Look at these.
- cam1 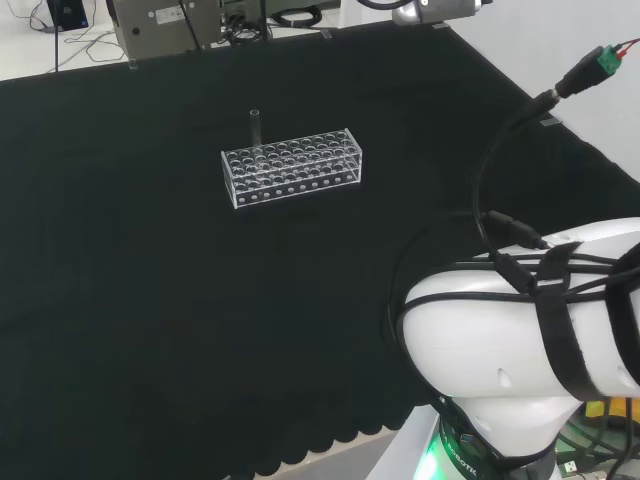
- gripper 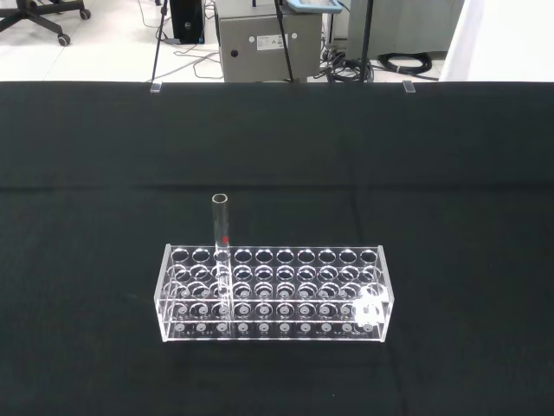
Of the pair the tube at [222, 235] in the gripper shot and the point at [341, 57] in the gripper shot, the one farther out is the point at [341, 57] in the gripper shot.
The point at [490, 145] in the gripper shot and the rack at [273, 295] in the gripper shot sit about 53.7 centimeters from each other.
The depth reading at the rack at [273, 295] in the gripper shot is 59.0 centimeters.
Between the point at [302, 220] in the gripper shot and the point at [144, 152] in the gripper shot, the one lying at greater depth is the point at [144, 152] in the gripper shot.
